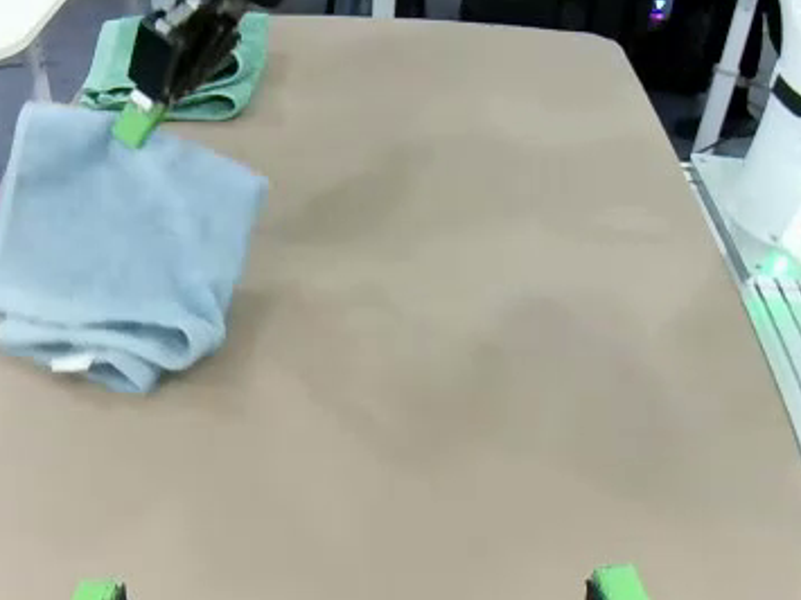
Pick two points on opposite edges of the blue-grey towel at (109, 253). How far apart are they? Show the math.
Actual span ≈ 16.8 cm
Edges: (65, 373), (153, 136)
Apparent span = √((153 − 65)² + (373 − 136)²) = 253 px
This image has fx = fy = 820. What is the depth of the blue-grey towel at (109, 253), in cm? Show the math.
Depth = focal length × actual span / apparent span = 820 × 16.8 / 253 = 54.5 cm
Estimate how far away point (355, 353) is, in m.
0.537
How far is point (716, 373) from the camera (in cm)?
53.2
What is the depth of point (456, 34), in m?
0.885
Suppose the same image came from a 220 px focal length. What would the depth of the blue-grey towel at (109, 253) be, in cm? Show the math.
Depth = focal length × actual span / apparent span = 220 × 16.8 / 253 = 14.6 cm
